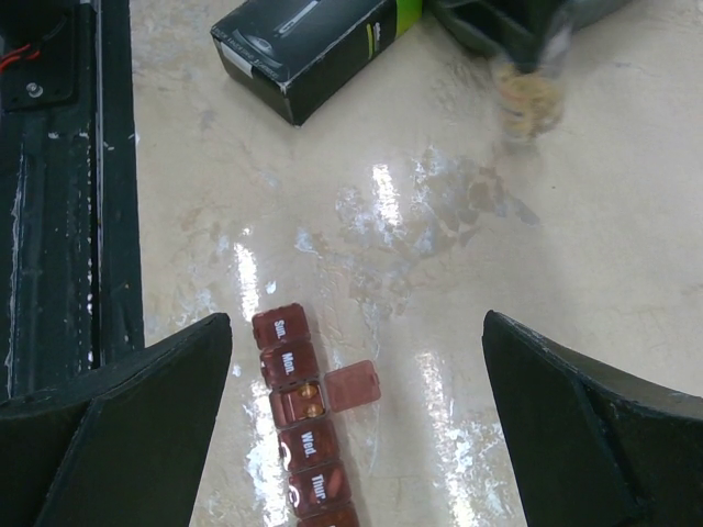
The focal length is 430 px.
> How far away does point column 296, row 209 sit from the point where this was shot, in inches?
Close to 14.8in.
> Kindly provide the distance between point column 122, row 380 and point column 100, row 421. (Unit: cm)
Around 1.2cm.
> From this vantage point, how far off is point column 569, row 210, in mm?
About 364mm from the camera.
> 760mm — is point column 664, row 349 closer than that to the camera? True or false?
True
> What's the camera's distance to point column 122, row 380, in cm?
Depth: 8.5cm.
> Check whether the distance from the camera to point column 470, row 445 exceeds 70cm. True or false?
False
